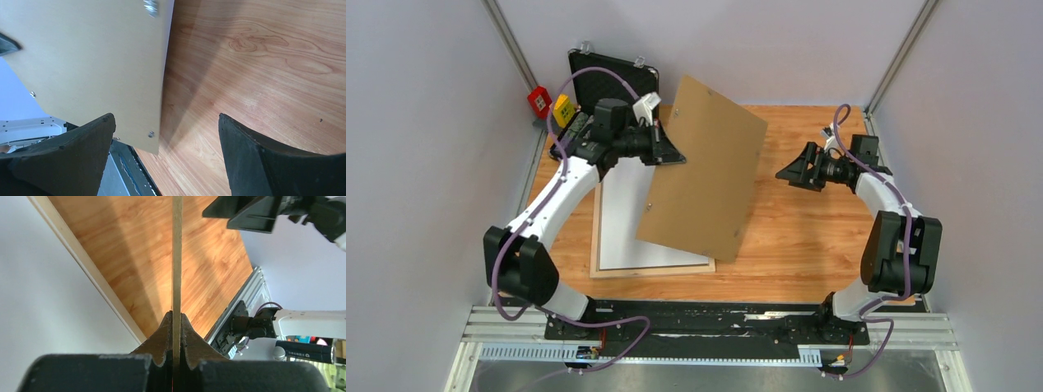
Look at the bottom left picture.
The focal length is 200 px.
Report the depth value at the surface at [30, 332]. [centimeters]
about 29.4 centimeters
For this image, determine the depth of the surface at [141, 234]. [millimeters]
about 430 millimeters
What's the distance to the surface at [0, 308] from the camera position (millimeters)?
about 274 millimeters
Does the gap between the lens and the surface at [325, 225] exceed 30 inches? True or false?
false
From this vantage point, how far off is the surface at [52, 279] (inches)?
about 12.4 inches
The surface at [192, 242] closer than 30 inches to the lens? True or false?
true
